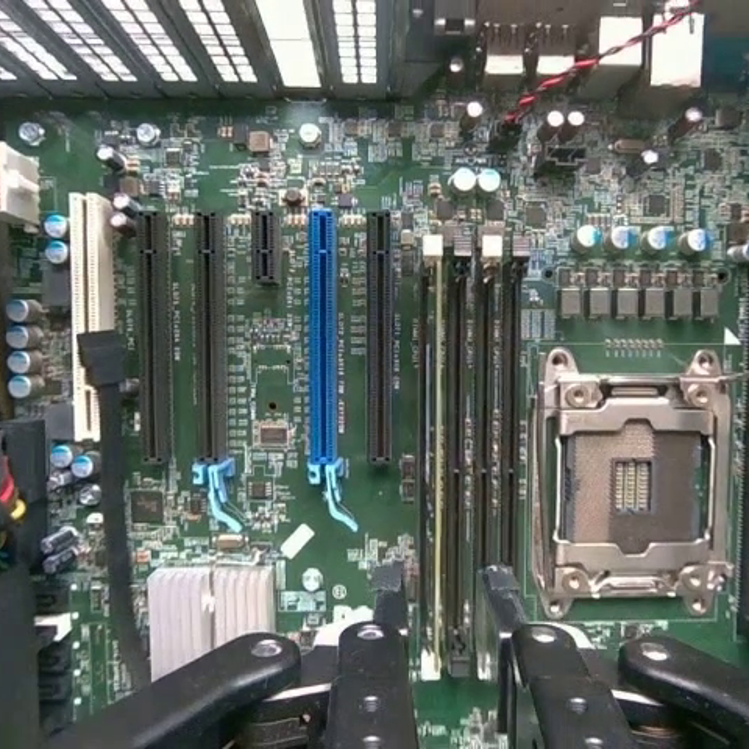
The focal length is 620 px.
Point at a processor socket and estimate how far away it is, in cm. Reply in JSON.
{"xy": [631, 451], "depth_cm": 23.1}
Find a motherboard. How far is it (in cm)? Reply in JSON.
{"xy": [440, 344], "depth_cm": 22.7}
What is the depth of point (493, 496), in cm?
23.1
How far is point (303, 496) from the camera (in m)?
0.23
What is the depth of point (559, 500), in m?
0.23
